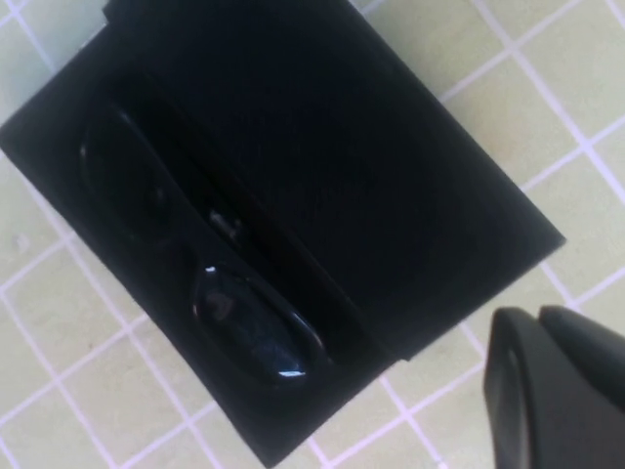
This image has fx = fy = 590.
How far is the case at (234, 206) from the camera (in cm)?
21.5
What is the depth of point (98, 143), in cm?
22.4
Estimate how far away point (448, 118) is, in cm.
19.1
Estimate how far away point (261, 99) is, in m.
0.20
